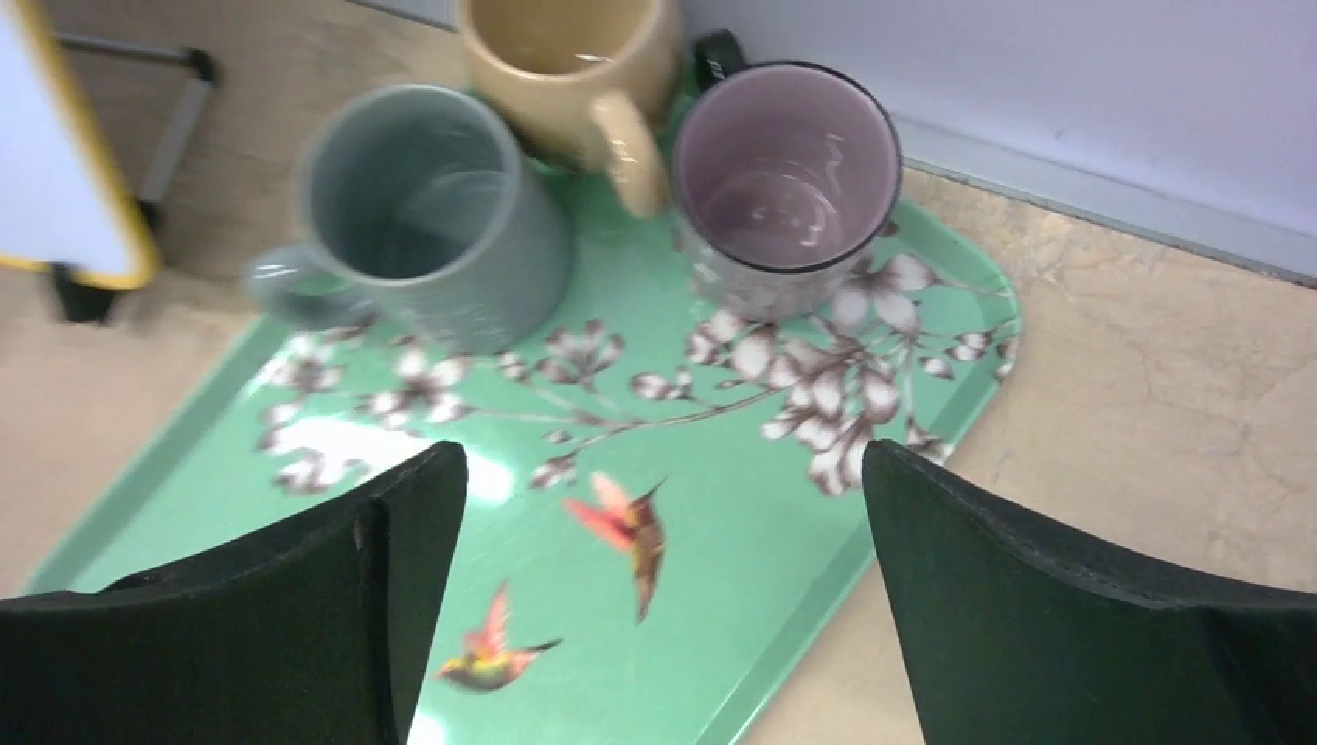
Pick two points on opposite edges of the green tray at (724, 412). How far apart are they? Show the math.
Physical span ≈ 26.4 cm
Opposite edges: (375, 324), (808, 645)
Span in the image = √((808 − 375)² + (645 − 324)²) = 539 px
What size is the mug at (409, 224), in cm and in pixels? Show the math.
Physical span ≈ 12.1 cm
Opposite edges: (297, 169), (559, 298)
Span in the image = √((559 − 297)² + (298 − 169)²) = 292 px
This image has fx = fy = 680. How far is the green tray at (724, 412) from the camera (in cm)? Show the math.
Depth = focal length × physical span ÷ span in the image = 680 × 26.4 ÷ 539 = 33.3 cm
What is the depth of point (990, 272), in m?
0.320
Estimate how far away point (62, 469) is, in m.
0.350
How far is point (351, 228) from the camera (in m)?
0.303
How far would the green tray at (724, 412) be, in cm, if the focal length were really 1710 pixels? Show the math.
Depth = focal length × physical span ÷ span in the image = 1710 × 26.4 ÷ 539 = 83.8 cm
